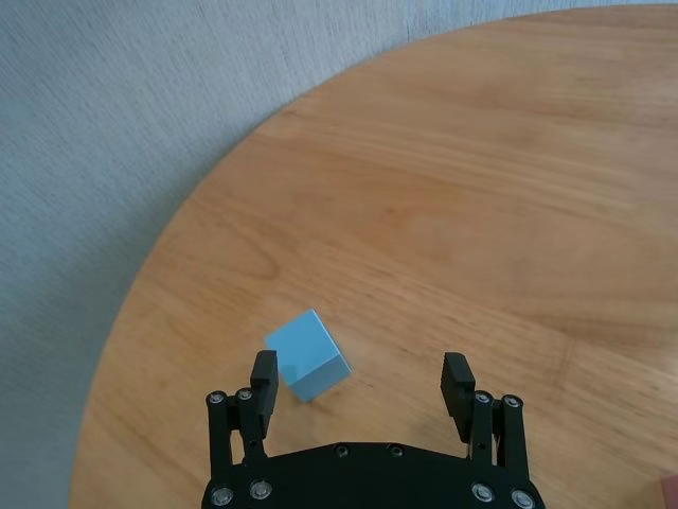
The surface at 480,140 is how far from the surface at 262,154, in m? 0.168 meters.
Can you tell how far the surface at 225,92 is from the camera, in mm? 334 millimeters.
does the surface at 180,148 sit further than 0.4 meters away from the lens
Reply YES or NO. NO.
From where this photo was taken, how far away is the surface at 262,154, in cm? 33.7 centimeters.
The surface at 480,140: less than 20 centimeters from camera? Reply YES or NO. NO.
